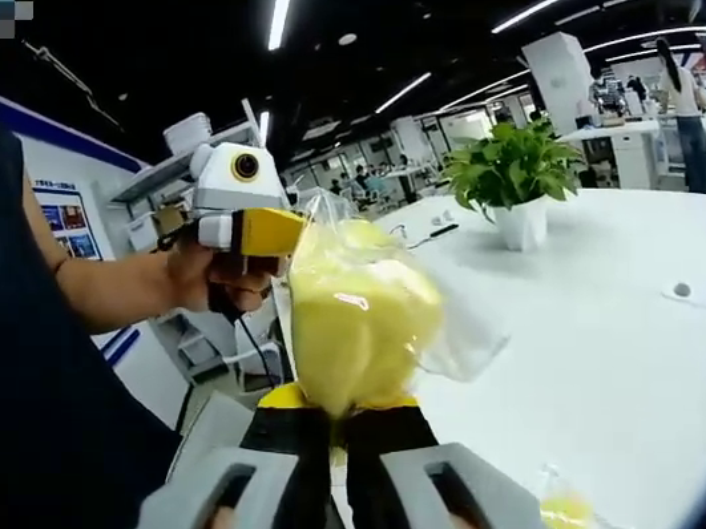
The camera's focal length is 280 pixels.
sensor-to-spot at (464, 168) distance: 0.62 metres
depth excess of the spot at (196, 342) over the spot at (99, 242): 0.62 metres
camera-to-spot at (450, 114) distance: 5.11 metres
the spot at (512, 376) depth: 0.33 metres
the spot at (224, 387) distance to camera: 2.02 metres
